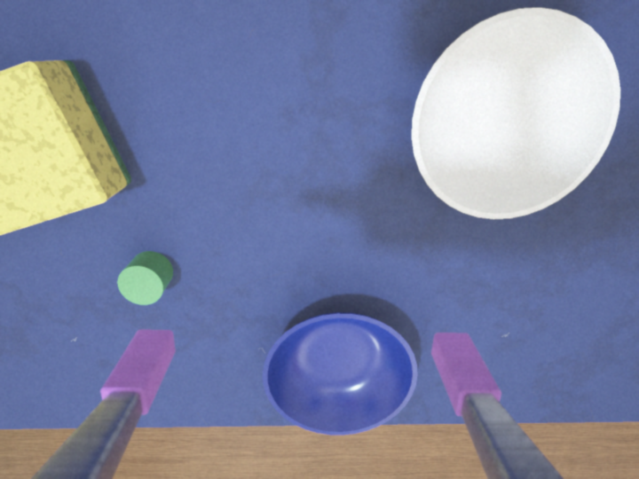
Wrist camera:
Operator: If I'm looking through this camera, how far away is the surface at (376, 430)?
A. 830.4 cm
B. 430.1 cm
C. 222.8 cm
D. 115.4 cm
Robot: D. 115.4 cm
Operator: How far away from the viewer does the bowl at pixel (340, 373) sit?
A. 51.6 cm
B. 30.0 cm
Robot: B. 30.0 cm
Operator: does the cap at pixel (145, 278) exceed 18 cm in distance from the camera
A. No
B. Yes
Robot: B. Yes
Operator: How far is the surface at (446, 20) from where the picture was taken?
A. 21.5 cm
B. 2.1 cm
C. 9.9 cm
D. 4.6 cm
Robot: A. 21.5 cm
Operator: Kindly provide the distance between the cap at pixel (145, 278) and the surface at (627, 247).
A. 29.2 cm
B. 20.5 cm
C. 14.3 cm
Robot: A. 29.2 cm
